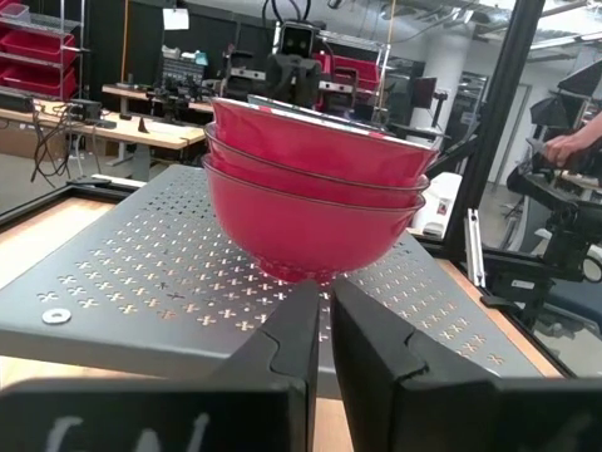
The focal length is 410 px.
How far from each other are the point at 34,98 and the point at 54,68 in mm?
2733

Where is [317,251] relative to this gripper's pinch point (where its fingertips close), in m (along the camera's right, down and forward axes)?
(0.000, -0.009, 0.071)

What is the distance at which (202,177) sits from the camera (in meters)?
0.403

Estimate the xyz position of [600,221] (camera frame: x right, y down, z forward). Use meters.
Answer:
(0.576, -0.008, 0.792)

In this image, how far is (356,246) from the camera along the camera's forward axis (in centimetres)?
18.3

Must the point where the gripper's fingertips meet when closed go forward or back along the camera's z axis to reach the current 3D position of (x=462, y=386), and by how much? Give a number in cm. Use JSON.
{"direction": "back", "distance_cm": 6.9}

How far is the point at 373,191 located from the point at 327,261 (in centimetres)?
3.9

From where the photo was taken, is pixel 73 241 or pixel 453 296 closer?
pixel 73 241

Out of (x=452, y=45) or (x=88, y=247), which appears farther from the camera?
(x=452, y=45)

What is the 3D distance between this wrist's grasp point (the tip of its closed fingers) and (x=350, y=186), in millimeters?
67

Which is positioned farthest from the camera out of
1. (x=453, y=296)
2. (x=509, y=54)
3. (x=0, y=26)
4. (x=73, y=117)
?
(x=0, y=26)

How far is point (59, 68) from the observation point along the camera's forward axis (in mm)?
4399

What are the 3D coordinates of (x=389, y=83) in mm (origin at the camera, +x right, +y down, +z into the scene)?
(964, -1559, 4489)

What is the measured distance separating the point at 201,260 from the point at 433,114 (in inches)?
153.47

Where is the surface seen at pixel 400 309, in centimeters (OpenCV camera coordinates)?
(5.0, 4.2, 20.7)

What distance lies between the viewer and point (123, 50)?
15.299 feet

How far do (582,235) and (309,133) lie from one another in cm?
85.5

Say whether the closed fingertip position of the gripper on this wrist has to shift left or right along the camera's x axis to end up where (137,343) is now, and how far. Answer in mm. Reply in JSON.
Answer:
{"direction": "left", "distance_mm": 66}

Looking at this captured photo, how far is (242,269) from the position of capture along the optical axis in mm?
222

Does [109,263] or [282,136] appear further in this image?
[109,263]

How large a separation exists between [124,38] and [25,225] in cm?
487.7

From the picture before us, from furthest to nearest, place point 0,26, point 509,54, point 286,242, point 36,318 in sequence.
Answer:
point 0,26 → point 509,54 → point 286,242 → point 36,318

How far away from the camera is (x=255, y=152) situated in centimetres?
16.8

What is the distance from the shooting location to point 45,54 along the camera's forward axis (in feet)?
14.205

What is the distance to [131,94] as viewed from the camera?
397.1 cm

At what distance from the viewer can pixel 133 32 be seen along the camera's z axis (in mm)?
4651

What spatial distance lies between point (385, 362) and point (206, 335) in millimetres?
108
